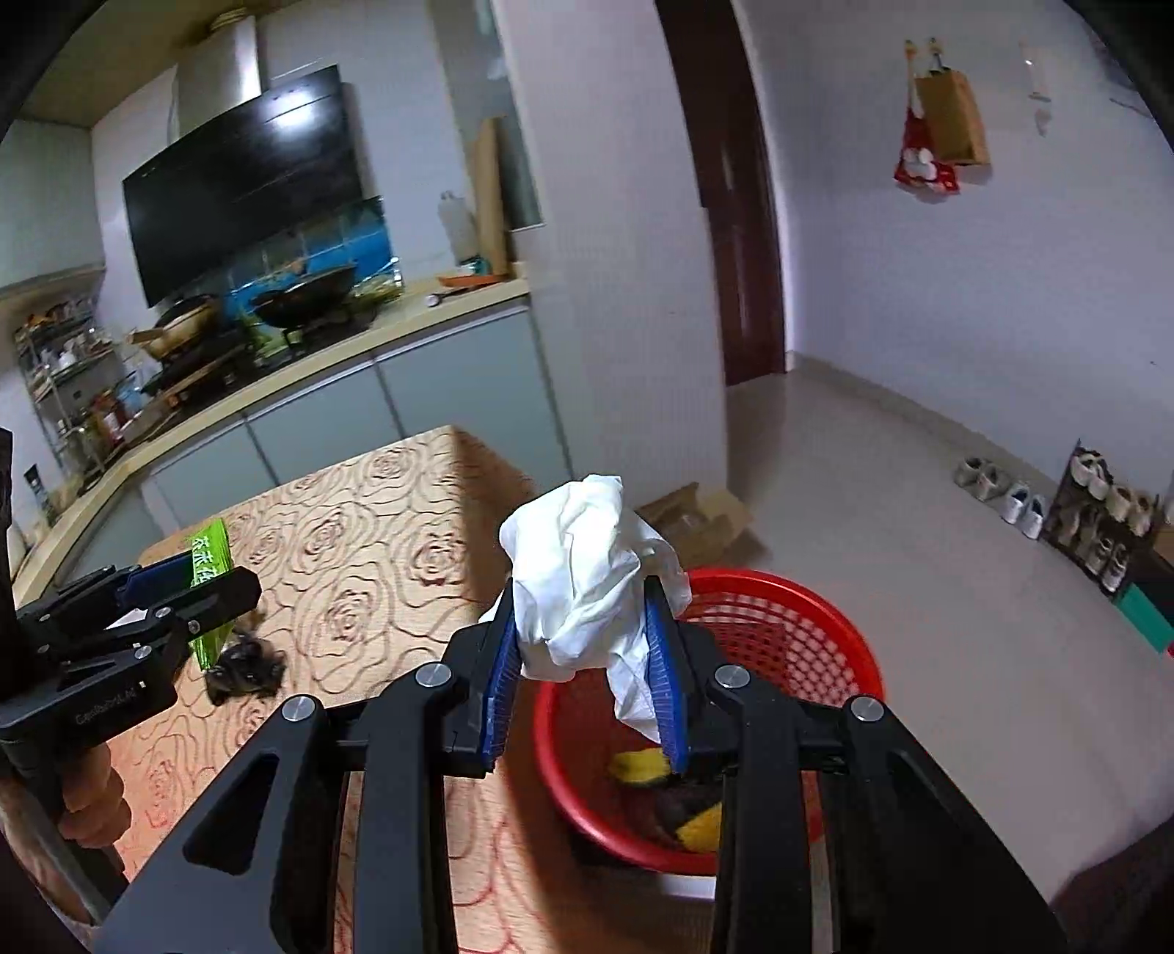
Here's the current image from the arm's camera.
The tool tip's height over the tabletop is 5in.
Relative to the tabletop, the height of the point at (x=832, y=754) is 6in.
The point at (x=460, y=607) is 0in above the tabletop.
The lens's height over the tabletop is 9in.
